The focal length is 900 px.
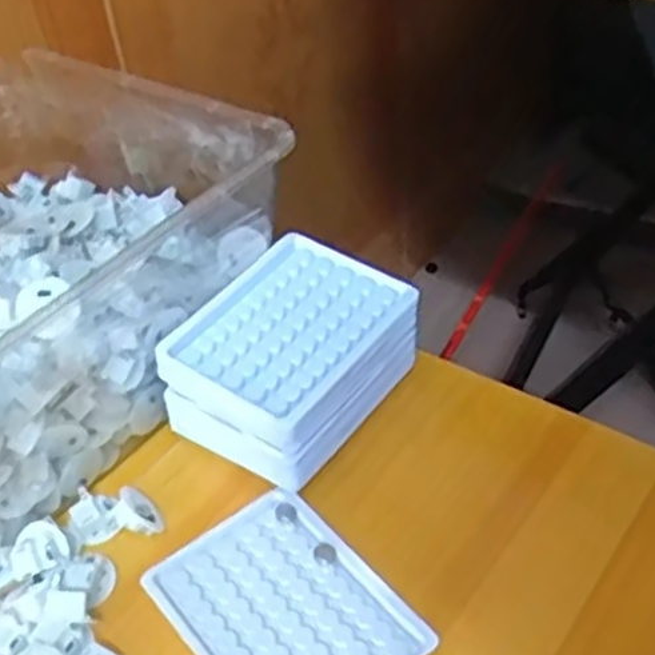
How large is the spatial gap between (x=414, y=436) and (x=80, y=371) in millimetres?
202

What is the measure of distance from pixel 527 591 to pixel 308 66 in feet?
2.165

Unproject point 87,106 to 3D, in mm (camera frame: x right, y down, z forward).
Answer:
(-166, -153, 623)

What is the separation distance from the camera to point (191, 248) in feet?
1.888

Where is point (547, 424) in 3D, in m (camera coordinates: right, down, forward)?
(0.130, 0.058, 0.538)

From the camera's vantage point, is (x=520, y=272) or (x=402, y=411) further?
(x=520, y=272)

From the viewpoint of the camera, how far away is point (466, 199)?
1498 millimetres

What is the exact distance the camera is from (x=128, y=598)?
0.464 meters

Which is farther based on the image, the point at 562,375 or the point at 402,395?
the point at 562,375

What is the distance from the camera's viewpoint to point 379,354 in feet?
1.746

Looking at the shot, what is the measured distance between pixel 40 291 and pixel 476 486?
26.4 cm

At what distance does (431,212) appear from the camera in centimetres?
151.7

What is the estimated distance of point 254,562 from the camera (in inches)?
18.80

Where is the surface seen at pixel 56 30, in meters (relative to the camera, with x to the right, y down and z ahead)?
(-0.213, -0.234, 0.710)

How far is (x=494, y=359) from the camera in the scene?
1318 mm

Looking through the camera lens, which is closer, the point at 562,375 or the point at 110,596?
the point at 110,596

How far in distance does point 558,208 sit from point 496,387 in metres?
0.975

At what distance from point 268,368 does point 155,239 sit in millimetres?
130

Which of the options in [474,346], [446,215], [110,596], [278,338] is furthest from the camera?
[446,215]

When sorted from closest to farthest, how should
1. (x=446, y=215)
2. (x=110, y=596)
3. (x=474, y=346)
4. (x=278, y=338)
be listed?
1. (x=110, y=596)
2. (x=278, y=338)
3. (x=474, y=346)
4. (x=446, y=215)

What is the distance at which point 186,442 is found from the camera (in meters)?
0.548

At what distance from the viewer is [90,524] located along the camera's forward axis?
49.6 centimetres

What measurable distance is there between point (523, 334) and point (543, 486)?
839 mm
